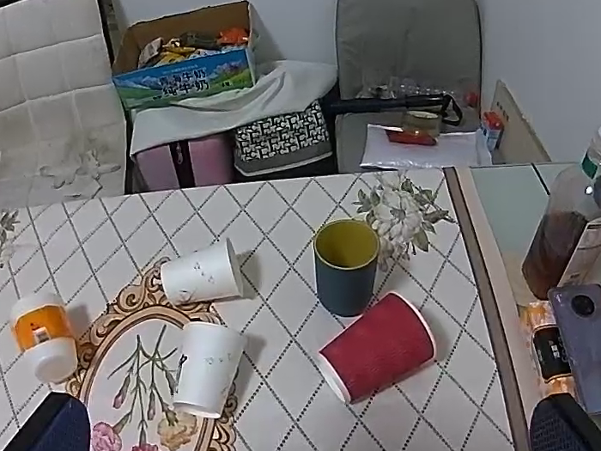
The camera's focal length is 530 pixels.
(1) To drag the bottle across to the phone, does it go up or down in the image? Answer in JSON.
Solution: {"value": "down"}
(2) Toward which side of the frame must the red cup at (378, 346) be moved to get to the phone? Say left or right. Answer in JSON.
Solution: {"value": "right"}
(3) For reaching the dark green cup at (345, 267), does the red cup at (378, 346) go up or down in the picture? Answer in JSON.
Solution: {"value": "up"}
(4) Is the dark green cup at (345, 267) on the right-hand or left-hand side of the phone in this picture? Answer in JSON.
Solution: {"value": "left"}
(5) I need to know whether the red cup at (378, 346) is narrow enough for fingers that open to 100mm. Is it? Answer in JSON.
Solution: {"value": true}
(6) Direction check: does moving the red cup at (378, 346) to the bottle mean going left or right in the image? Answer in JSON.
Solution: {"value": "right"}
